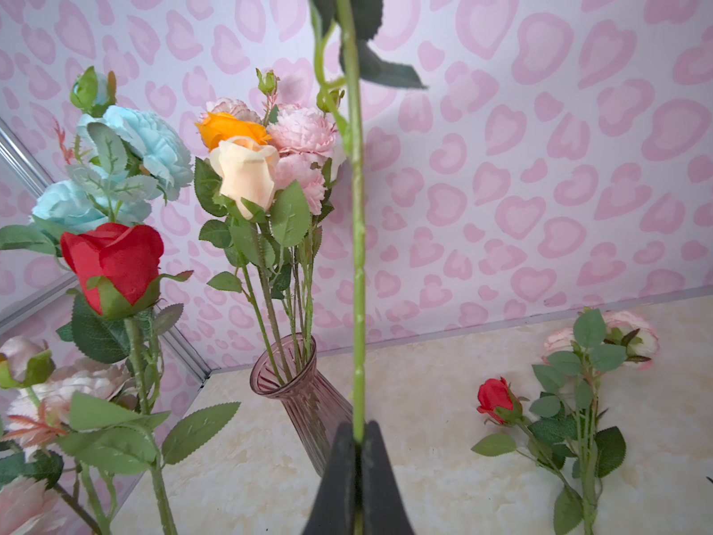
(1) distance camera the pink-white flower near (611, 340)
(Unit: mm)
Solution: around 405 millimetres
(2) Can you see whether the point at (644, 118) or the point at (51, 311) is farther from the camera?
Solution: the point at (51, 311)
(3) How far from the camera would you say the purple vase near (300, 388) is in mm?
Solution: around 378 millimetres
(4) Camera distance of the point at (542, 104) in mm?
Solution: around 415 millimetres
(5) What depth does the camera see the point at (32, 233) at in mm?
Solution: around 219 millimetres
(6) Please verify whether the lens is less than 300 millimetres from the point at (449, 115).
Solution: no
(7) The point at (620, 499) and the point at (251, 409): which one is nearer to the camera?
Solution: the point at (620, 499)
